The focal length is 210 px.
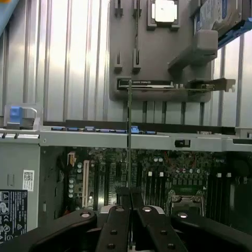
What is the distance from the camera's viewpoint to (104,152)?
1.305ft

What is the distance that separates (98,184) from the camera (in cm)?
39.6

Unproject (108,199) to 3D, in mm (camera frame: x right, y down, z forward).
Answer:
(-34, 142, 397)

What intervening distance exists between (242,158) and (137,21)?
1.072 ft

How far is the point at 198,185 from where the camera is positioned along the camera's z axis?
414 millimetres

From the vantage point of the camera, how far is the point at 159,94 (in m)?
0.419

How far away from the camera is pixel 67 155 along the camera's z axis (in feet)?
1.231

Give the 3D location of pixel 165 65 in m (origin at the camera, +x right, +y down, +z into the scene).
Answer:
(0.078, -0.122, 0.417)

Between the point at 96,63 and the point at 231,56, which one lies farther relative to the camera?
the point at 231,56

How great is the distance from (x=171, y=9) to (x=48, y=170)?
37.0 centimetres

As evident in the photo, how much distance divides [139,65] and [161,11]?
118 mm

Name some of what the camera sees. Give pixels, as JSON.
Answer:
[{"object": "ram", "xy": [129, 131]}]

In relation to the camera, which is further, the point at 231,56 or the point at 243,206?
the point at 231,56

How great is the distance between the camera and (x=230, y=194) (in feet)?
1.371

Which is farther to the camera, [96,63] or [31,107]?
[96,63]

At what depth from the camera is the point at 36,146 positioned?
244mm

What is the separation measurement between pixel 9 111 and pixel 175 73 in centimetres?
30.7

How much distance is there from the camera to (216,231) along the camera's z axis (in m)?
0.086
